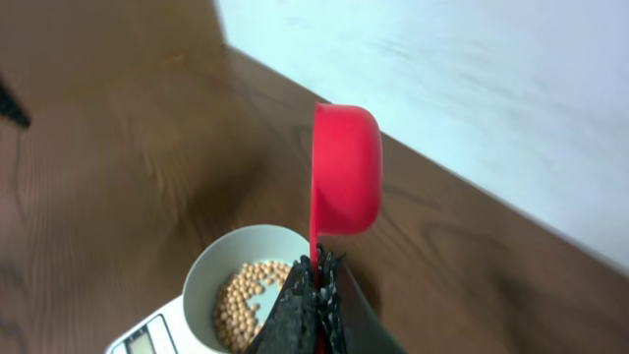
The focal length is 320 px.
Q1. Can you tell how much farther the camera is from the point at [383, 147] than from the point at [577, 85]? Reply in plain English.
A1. Roughly 0.225m.

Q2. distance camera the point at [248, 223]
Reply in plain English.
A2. Maybe 0.431m.

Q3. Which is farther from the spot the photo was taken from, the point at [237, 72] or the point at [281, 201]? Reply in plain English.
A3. The more distant is the point at [237, 72].

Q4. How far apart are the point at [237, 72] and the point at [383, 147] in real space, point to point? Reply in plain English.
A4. Close to 0.475m.

